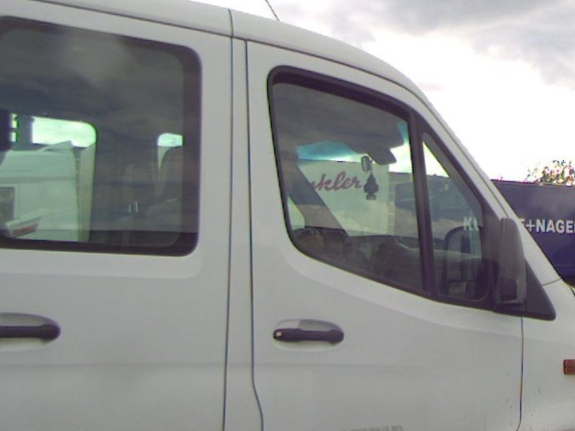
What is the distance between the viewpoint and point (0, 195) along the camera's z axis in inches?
101

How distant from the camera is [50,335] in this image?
263 cm

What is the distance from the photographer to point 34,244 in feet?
8.30

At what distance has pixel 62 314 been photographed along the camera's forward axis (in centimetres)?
264

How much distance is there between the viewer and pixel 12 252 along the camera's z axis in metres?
2.59

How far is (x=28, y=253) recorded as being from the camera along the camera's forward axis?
8.49ft
